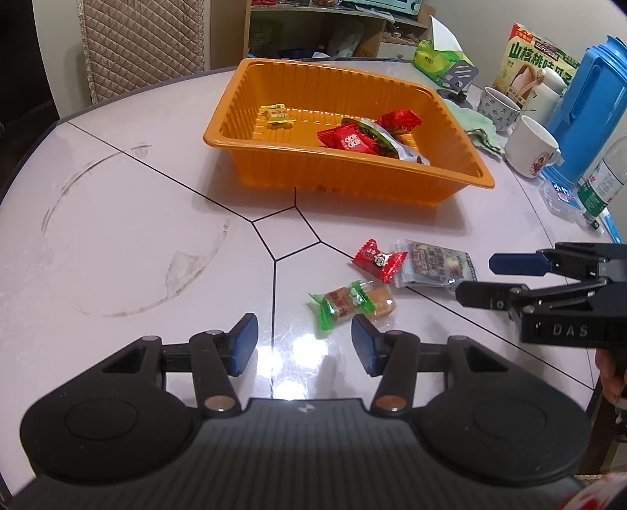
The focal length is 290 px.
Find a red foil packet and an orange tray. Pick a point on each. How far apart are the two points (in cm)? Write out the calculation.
Red foil packet: at (382, 264), depth: about 22.4 cm
Orange tray: at (318, 96), depth: about 36.3 cm
Offset across the image: about 22.4 cm
Depth offset = 36.3 - 22.4 = 13.9 cm
Distance = sqrt(offset across the image^2 + depth offset^2) = sqrt(22.4^2 + 13.9^2) = 26.4 cm
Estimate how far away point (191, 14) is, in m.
0.690
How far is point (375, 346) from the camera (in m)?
0.102
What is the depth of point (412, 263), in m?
0.228
